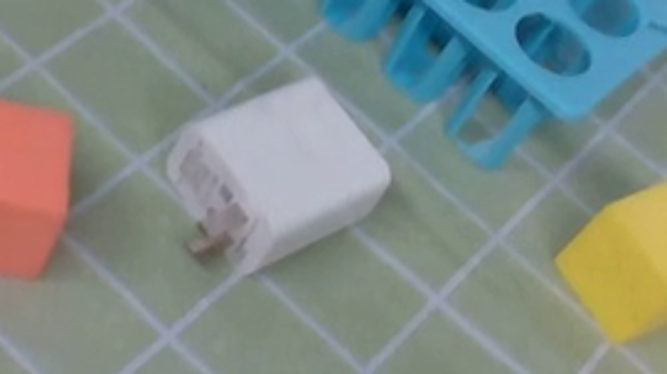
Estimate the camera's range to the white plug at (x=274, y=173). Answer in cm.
46.6 centimetres
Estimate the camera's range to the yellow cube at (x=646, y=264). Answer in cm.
48.9 centimetres
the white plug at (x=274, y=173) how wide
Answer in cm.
6.1 centimetres
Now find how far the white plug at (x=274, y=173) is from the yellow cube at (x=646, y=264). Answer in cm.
12.9 centimetres
